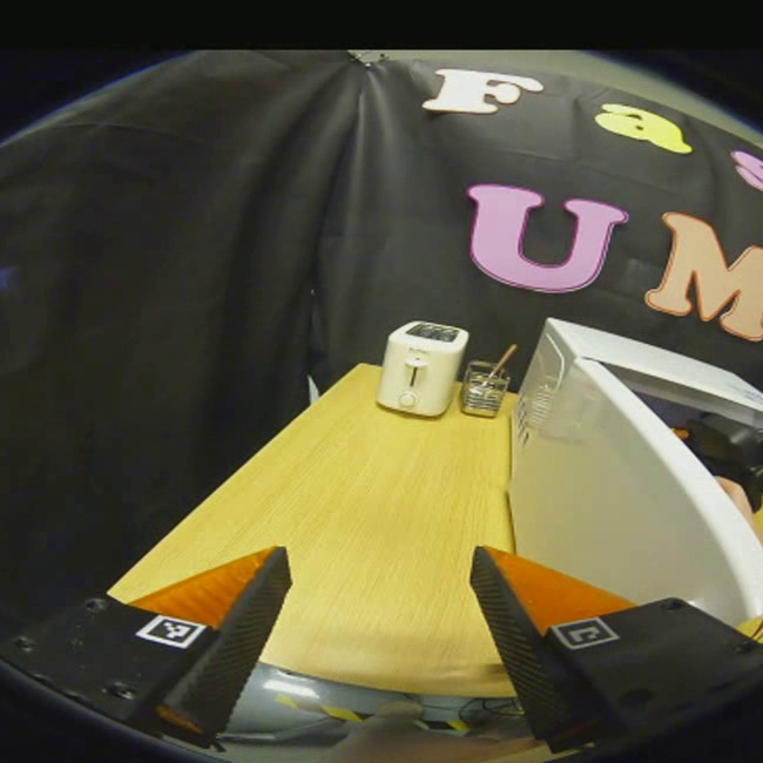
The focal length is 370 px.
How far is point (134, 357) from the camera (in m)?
0.39
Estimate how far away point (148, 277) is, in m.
0.37
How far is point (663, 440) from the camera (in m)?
0.19
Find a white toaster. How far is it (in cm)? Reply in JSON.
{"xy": [424, 349], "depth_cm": 56.4}
